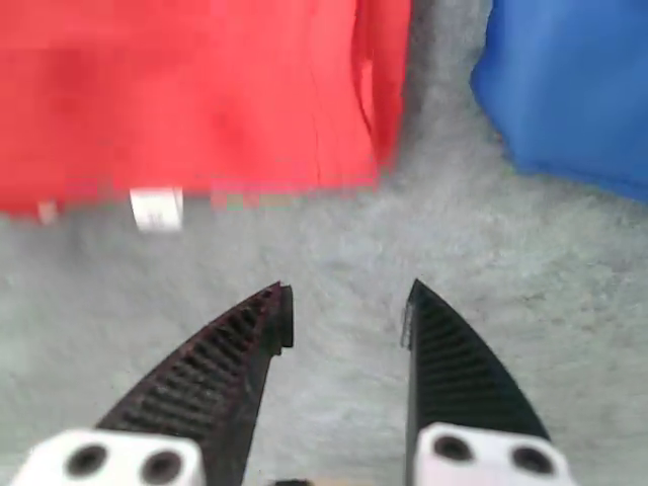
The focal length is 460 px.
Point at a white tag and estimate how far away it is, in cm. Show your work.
Pixel: (157, 209)
Edge pixels: (133, 210), (182, 210)
Size in the image = 182 - 133 = 49 px
Physical size ≈ 1.8 cm
Distance = focal length · physical size / size in the image = 460 · 1.8 / 49 = 16.9 cm
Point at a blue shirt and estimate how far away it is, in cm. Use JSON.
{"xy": [577, 91], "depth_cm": 11.1}
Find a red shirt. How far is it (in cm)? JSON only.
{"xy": [204, 91], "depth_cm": 14.0}
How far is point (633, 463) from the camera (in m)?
0.21
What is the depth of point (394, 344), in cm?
18.9
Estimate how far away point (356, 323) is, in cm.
18.5
